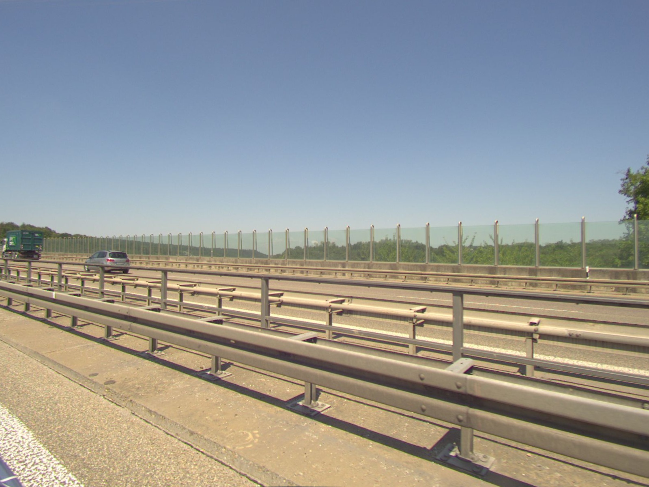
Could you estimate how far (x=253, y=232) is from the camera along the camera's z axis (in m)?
35.4

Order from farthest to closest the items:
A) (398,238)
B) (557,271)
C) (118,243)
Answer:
(118,243)
(398,238)
(557,271)

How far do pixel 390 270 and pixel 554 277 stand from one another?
363 inches

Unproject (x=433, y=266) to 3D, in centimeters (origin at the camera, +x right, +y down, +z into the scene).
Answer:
(662, 139, 2529)

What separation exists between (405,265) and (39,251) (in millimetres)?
46557

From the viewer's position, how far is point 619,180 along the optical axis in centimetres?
3954

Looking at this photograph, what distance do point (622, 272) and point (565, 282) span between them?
2449 mm

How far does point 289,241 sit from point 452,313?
75.1ft

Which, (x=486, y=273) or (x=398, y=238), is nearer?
(x=486, y=273)

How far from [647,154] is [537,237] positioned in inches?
429

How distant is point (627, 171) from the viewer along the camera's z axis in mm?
39148

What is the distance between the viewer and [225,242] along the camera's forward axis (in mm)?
37843

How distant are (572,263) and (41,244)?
55.4 meters

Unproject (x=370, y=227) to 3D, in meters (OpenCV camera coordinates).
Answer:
(3.16, -1.07, 28.14)

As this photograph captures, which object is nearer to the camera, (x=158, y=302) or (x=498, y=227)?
(x=158, y=302)

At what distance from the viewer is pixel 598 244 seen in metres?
20.5

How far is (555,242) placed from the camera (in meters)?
21.6

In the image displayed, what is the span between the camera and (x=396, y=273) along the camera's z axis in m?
25.3

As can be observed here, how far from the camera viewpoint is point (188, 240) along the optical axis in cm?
4148

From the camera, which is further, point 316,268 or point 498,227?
point 316,268

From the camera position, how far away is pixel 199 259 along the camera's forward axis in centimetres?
4039

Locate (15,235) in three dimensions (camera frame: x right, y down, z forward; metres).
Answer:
(-40.24, -0.99, 49.95)

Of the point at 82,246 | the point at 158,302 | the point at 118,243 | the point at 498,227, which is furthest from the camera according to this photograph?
the point at 82,246
